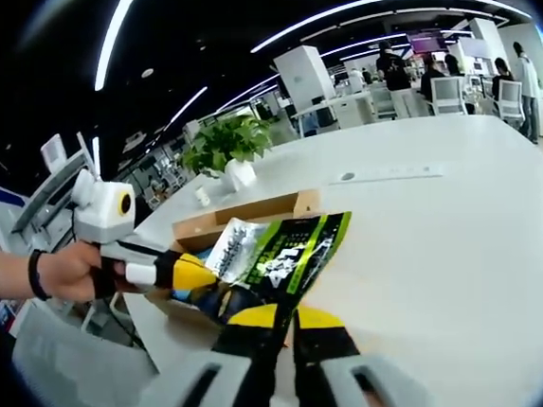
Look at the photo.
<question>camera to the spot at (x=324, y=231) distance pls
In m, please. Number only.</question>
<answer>0.145</answer>
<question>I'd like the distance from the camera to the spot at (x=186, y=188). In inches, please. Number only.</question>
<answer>61.7</answer>
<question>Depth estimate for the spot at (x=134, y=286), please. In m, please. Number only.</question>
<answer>0.171</answer>
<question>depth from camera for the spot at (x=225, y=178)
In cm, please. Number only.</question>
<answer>80.8</answer>
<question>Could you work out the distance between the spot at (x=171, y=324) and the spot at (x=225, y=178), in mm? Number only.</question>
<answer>604</answer>
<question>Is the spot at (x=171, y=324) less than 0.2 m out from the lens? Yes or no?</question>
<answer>no</answer>
